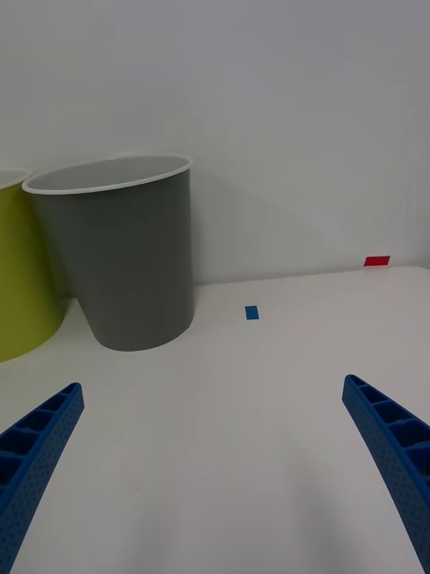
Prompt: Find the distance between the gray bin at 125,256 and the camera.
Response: ~40.7 centimeters.

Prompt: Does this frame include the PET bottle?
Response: Nope.

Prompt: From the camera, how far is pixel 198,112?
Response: ~50.3 centimeters.

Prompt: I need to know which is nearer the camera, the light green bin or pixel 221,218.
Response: The light green bin.

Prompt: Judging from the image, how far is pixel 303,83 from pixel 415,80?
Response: ~15.9 centimeters.

